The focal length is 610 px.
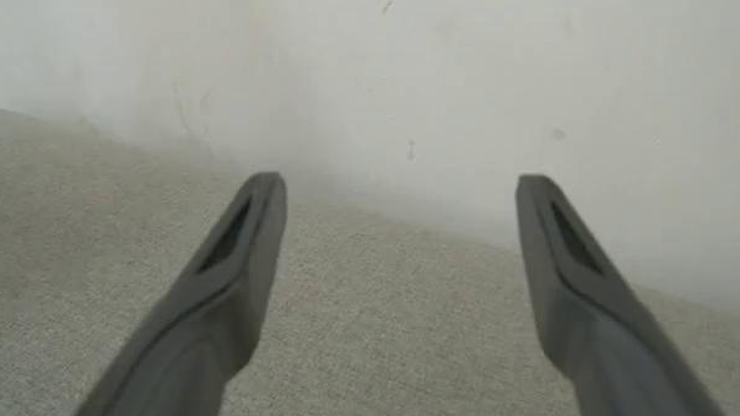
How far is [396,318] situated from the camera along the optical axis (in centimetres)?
34.6

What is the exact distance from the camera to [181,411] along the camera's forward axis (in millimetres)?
74

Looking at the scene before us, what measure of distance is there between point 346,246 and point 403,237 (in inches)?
1.76

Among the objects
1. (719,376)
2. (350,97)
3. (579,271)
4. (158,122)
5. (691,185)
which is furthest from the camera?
(158,122)

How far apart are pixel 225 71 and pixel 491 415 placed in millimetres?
415

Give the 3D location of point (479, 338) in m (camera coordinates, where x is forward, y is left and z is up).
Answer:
(0.338, -0.058, -0.069)

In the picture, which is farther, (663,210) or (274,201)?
(663,210)

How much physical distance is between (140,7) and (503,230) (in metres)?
0.408

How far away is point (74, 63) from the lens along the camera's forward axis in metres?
0.675

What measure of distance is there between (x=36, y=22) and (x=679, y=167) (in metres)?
0.666

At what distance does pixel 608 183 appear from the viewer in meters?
0.465

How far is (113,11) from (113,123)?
0.140 meters

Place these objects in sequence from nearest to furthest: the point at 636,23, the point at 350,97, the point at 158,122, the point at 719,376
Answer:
the point at 719,376, the point at 636,23, the point at 350,97, the point at 158,122

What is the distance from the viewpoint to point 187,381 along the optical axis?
0.077m

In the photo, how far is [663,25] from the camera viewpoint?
383mm

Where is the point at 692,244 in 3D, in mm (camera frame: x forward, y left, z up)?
(461, -246, -29)

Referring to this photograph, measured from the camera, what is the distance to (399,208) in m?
0.572

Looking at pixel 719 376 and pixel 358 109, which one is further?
pixel 358 109

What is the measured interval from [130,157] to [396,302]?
281 millimetres

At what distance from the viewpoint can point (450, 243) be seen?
0.429m

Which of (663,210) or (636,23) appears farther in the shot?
(663,210)

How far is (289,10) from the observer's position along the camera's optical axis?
0.510 m

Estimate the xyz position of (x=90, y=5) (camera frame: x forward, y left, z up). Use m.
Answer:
(0.617, 0.291, 0.209)
